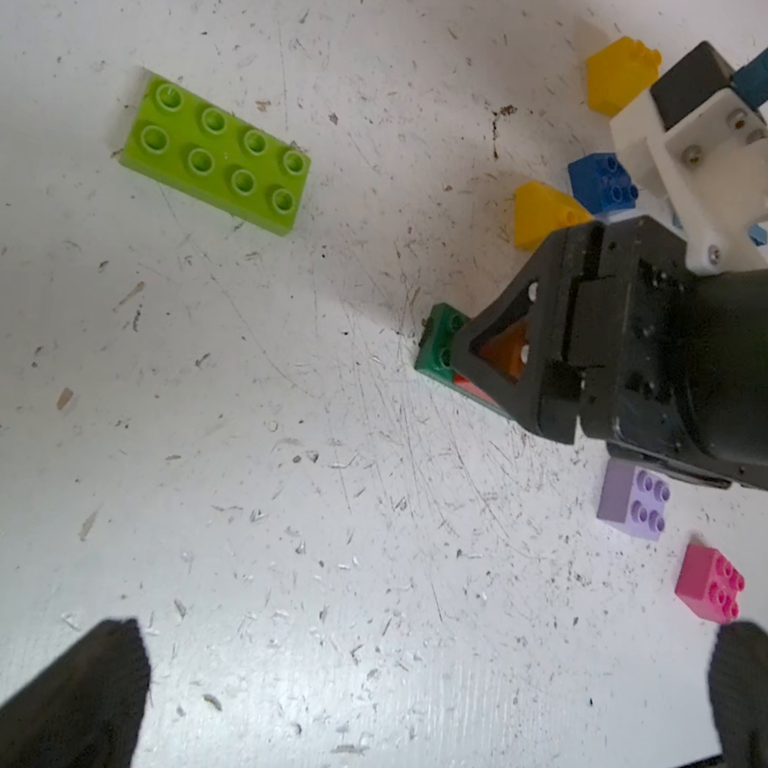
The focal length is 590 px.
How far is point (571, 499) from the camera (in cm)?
31.6
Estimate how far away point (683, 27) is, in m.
0.438
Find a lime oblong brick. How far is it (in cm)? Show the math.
Location: (195, 147)
Opposite edges: (200, 199), (237, 118)
Apparent size = √((237 - 200)² + (199 - 118)²) = 89 px
Actual size ≈ 3.3 cm
Depth = focal length × actual size / apparent size = 590 × 3.3 / 89 = 21.9 cm
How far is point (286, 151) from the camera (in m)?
0.228
